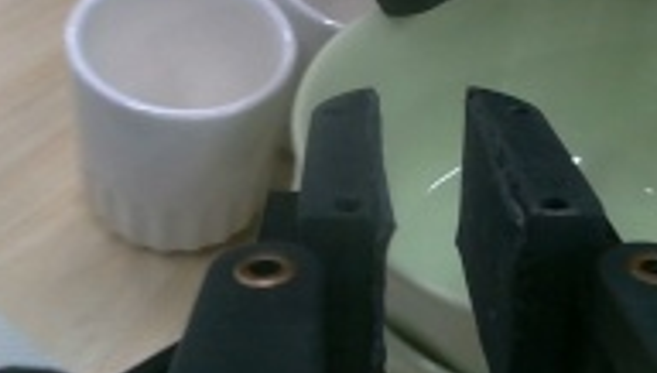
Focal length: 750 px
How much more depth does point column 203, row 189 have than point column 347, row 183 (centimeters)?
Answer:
13.5 centimetres
